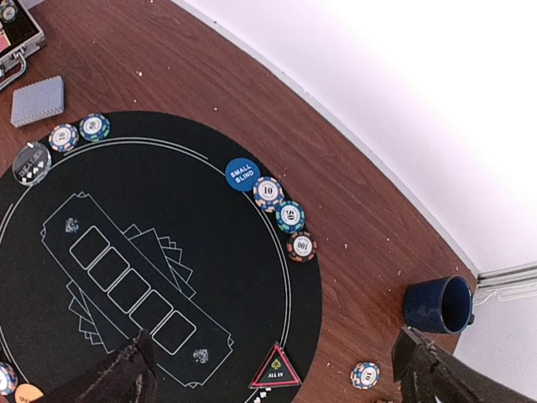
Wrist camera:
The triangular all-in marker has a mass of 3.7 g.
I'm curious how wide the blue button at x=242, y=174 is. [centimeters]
4.4 cm
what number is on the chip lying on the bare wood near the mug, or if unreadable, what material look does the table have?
Wood
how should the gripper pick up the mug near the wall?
Grip it gently by the sides or handle and keep it steady in case there's liquid inside.
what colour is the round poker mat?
The mat is black.
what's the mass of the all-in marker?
The all-in marker has a mass of 3.7 g.
